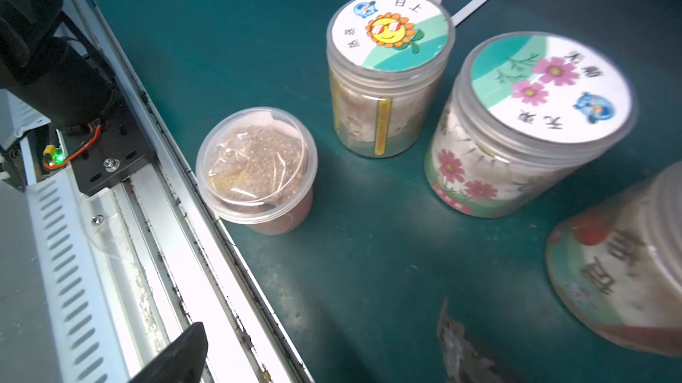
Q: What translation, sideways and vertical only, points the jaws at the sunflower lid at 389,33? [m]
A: 0.046 m to the right / 0.104 m up
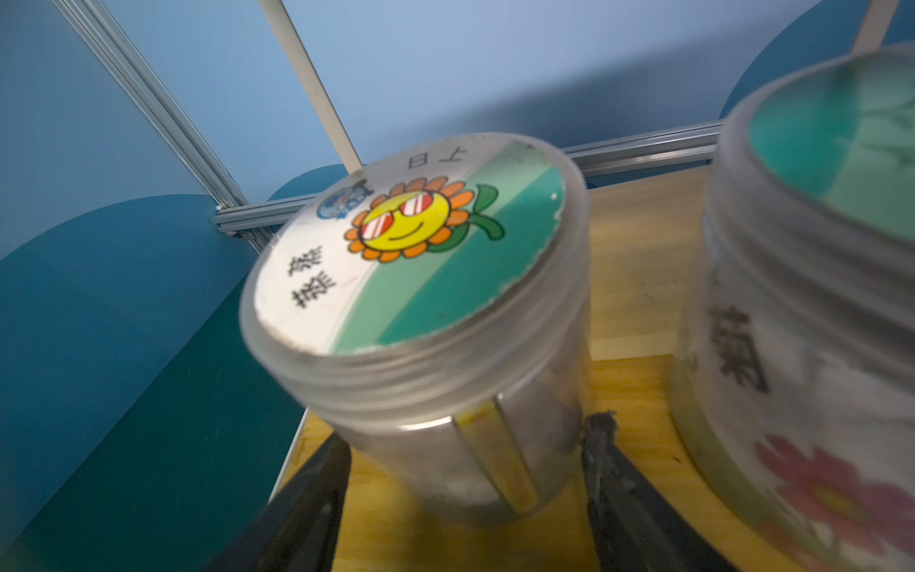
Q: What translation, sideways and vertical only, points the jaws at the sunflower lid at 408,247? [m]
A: 0.011 m to the left / 0.061 m up
